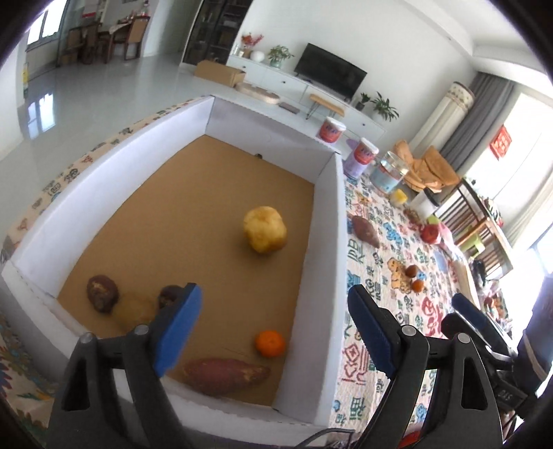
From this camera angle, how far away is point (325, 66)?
212.6 centimetres

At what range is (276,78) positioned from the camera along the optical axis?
2.296 metres

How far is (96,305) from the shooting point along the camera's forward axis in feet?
0.512

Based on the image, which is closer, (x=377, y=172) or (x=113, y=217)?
(x=113, y=217)

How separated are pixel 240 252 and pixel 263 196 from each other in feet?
0.439

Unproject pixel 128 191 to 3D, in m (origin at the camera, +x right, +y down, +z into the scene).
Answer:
(-0.216, -0.055, 0.261)

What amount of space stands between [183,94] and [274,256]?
7.276ft

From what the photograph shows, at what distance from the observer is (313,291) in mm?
246

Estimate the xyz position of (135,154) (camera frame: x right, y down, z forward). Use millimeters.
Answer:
(-188, -101, 234)

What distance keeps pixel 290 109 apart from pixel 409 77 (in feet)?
5.709

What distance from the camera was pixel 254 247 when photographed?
0.957 ft

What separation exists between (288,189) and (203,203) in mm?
182

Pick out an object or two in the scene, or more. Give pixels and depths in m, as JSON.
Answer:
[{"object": "yellow pear-like fruit", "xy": [264, 229], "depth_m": 0.274}, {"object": "white-walled box", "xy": [327, 221], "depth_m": 0.309}, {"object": "sweet potato", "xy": [225, 375], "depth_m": 0.164}]

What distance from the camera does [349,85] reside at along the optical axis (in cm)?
220.9

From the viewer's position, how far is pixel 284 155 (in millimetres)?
446

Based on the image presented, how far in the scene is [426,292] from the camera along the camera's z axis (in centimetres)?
42.0

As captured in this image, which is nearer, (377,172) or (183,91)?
(377,172)

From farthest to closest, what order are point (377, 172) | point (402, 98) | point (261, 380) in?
point (402, 98) → point (377, 172) → point (261, 380)
